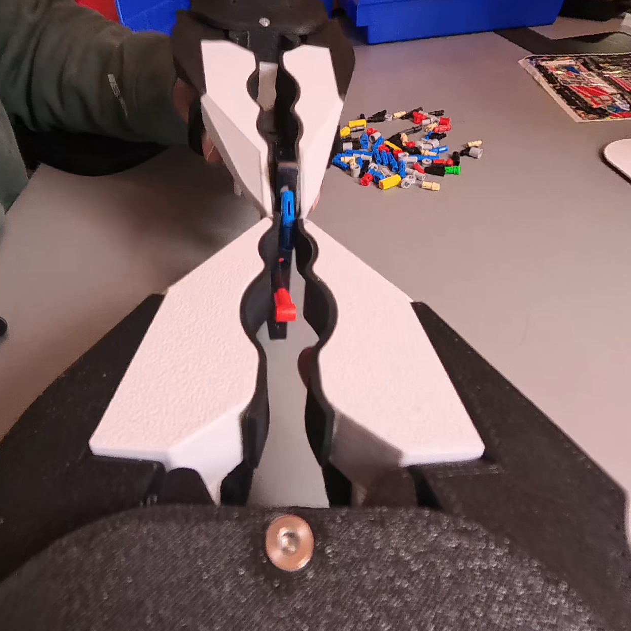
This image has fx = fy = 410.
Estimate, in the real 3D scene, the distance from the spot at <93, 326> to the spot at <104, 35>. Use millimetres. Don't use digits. Two hundred sixty millimetres
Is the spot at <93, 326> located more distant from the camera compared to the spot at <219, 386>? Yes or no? Yes
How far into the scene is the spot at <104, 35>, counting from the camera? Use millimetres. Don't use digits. Three hundred four millimetres
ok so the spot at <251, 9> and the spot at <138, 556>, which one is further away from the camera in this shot The spot at <251, 9>
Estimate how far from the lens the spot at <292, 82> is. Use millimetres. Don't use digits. One hundred seventy-six millimetres
